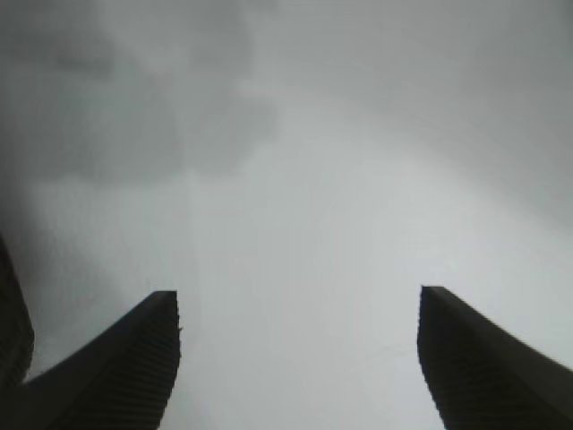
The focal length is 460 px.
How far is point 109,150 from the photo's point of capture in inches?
12.25

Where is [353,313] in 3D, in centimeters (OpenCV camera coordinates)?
(4.6, 7.9, 33.4)

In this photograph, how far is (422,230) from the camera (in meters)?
0.326

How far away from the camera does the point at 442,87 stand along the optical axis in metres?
0.309

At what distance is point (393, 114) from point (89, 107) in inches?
7.99

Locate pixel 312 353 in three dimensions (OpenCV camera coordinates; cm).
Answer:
(1.7, 10.9, 33.8)

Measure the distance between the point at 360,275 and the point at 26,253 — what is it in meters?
0.232

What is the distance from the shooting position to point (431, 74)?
307mm

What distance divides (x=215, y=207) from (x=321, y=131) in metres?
0.090

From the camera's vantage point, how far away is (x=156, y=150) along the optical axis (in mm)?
312

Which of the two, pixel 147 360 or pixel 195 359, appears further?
pixel 195 359

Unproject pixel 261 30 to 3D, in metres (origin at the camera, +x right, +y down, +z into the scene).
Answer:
(-0.018, -0.114, 0.302)

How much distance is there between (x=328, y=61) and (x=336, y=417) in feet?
0.849

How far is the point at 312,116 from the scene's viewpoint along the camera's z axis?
1.022 feet

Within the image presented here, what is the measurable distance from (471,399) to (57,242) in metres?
0.301

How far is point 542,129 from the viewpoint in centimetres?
31.6

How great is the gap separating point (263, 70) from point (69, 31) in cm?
12.6

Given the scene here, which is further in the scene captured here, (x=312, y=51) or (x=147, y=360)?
(x=312, y=51)

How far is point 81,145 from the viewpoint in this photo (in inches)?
12.21

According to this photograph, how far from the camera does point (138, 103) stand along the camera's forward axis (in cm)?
30.7

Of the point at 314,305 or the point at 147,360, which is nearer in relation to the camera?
the point at 147,360
